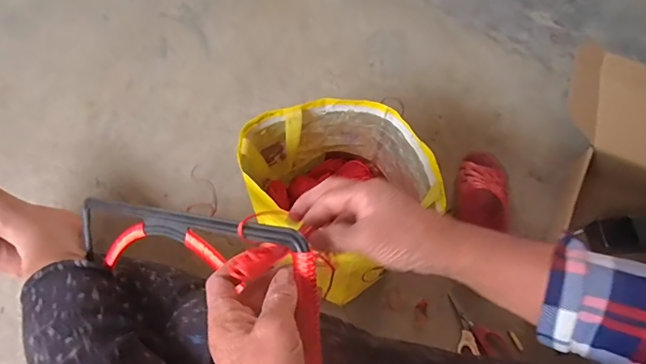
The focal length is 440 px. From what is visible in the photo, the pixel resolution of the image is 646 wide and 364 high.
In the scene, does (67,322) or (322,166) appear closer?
(67,322)

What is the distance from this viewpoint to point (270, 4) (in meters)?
0.982

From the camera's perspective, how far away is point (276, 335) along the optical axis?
291mm

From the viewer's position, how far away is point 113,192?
2.618 feet

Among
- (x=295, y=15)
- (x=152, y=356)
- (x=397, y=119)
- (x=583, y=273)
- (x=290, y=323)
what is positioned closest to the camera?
(x=290, y=323)

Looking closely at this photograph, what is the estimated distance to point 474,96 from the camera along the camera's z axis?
901 mm

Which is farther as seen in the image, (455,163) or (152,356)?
(455,163)

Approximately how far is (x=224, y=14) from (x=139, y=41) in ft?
0.633

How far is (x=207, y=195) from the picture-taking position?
82.2 cm

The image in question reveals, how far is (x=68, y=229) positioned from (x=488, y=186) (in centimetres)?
68.4

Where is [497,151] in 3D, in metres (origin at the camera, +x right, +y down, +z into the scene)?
(0.336, -0.059, 0.850)

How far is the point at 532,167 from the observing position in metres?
0.837

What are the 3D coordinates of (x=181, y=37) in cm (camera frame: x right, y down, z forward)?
(-30.9, -31.6, 96.1)

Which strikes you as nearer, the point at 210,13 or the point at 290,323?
the point at 290,323

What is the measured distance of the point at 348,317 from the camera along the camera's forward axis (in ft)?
2.420

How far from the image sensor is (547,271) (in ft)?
1.132

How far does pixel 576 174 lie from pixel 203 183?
685 millimetres

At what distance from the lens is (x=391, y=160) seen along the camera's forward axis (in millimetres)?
702

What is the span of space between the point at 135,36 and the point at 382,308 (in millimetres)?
769

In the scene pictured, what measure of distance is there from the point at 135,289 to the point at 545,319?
0.469 meters

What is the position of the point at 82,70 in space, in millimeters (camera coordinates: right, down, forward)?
(-513, -237, 936)

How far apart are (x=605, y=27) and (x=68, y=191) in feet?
3.839

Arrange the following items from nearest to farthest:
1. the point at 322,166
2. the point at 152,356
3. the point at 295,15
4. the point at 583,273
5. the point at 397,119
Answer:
1. the point at 583,273
2. the point at 152,356
3. the point at 397,119
4. the point at 322,166
5. the point at 295,15
